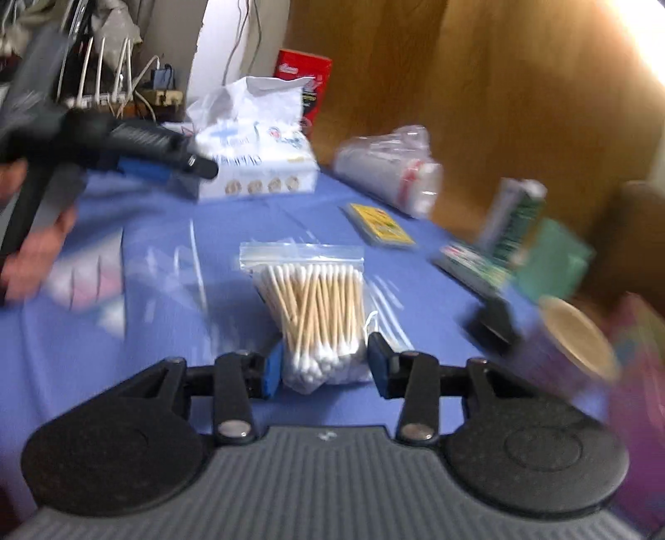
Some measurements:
### Estimate, in the real 3D scene, the distance from the tan-lidded tub at [578, 337] to the tissue pack at [254, 154]. Give it in inches.
13.1

### Estimate, in the real 3D scene, the distance from the spot at pixel [370, 243] to the spot at pixel [359, 109]. Give it in inches.
13.6

### Estimate, in the real 3D scene, the distance from the spot at pixel [135, 317] to the spot at pixel [498, 137]. Give it in inches.
19.7

### Estimate, in the real 3D scene, the distance from the spot at pixel [451, 99] to the spot at pixel [266, 152]. Give it in inches.
12.7

### The tissue pack at [254, 154]: less than 6.6 in from camera? Answer yes or no.
no

### Find the distance between the tan-lidded tub at [578, 337] and the camera. Give it in inches.
6.6

### Compute the depth of the spot at pixel [135, 317] in camera coordinates. Give it in inches.
6.1

### Does the spot at pixel [370, 243] lie farther from the camera than the spot at pixel [379, 212]? Answer yes or no.
no

